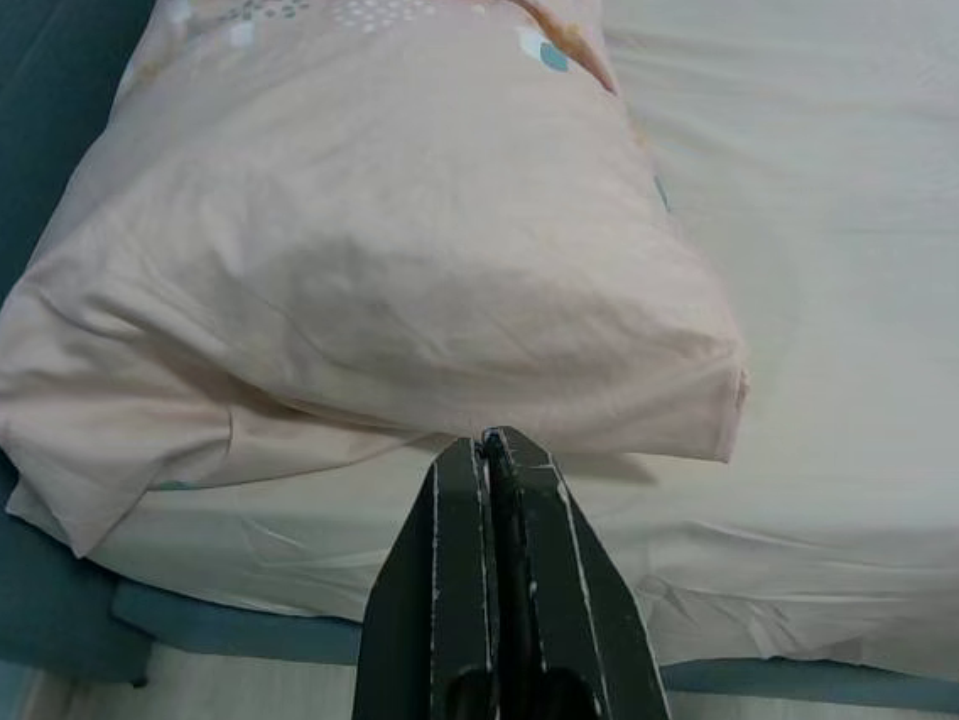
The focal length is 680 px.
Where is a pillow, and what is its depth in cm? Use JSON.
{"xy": [360, 223], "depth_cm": 31.5}
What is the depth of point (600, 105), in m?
0.409
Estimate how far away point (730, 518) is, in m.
0.371
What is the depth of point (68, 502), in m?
0.391
